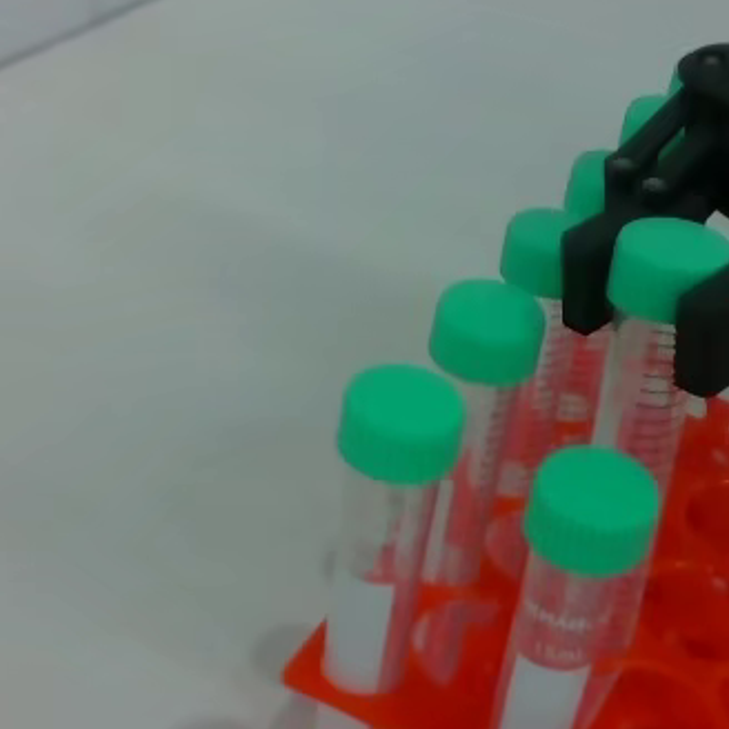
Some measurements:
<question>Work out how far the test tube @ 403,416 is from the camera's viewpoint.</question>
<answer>222 mm</answer>
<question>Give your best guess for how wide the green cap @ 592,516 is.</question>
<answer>20 mm</answer>
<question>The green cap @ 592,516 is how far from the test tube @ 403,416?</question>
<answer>36 mm</answer>
